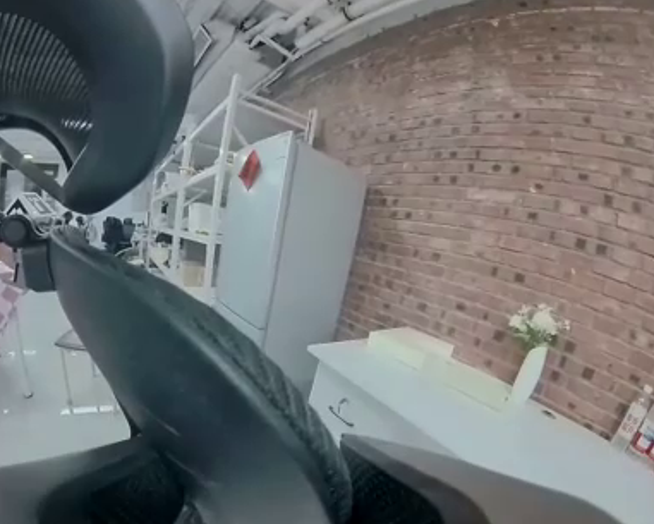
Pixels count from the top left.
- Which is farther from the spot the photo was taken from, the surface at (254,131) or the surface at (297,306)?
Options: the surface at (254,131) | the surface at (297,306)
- the surface at (254,131)
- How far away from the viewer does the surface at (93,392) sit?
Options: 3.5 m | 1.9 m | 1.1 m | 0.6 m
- 1.1 m
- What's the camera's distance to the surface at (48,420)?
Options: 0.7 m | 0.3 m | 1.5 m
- 0.7 m
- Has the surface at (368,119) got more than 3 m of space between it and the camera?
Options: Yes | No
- No
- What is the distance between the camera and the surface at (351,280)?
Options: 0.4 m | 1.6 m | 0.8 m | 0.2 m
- 1.6 m
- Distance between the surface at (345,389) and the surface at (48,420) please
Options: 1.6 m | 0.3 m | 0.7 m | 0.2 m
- 1.6 m
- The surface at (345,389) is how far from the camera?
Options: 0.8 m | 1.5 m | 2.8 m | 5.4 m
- 0.8 m
